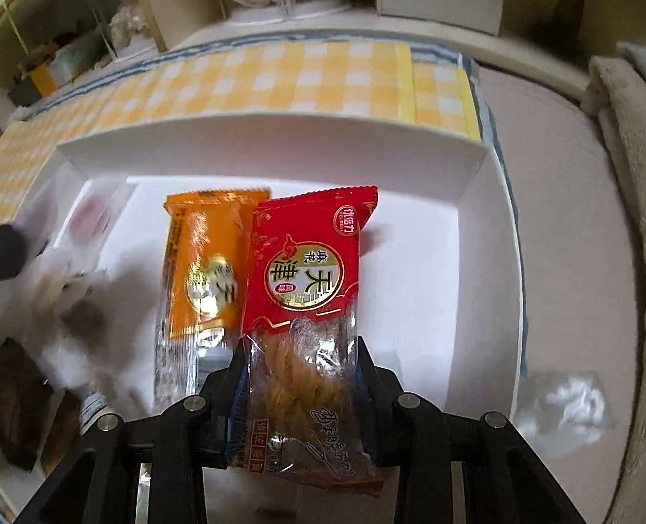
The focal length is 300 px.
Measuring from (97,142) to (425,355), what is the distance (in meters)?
0.24

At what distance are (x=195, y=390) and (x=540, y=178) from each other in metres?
0.26

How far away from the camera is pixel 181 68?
0.752ft

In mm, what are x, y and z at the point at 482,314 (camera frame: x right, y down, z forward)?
(65, 20, 107)

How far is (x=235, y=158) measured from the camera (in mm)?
158

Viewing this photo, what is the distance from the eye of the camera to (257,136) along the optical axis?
0.472 ft

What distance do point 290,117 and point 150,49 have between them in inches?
15.20

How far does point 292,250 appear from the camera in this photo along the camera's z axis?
11.2cm

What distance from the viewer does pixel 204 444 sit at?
0.06 metres

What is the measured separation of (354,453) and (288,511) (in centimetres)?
5.5

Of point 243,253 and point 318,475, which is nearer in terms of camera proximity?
point 318,475

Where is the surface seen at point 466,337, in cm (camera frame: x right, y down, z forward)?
(6.2, 3.2, 11.4)

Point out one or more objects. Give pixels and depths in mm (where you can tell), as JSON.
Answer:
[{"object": "red twisted-dough snack packet", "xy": [307, 301], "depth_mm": 104}, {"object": "empty clear wrapper", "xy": [565, 402]}, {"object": "orange packet", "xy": [201, 271], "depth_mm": 121}, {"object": "tray", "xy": [270, 143], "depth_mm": 146}, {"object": "brown packet", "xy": [18, 396]}]

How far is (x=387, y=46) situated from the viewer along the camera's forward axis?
0.20 m

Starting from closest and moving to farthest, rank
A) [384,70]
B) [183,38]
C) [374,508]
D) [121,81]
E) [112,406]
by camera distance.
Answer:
[374,508]
[112,406]
[384,70]
[121,81]
[183,38]

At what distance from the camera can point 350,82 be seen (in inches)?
7.47

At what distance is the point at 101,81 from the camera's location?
0.27m

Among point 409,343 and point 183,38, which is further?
point 183,38
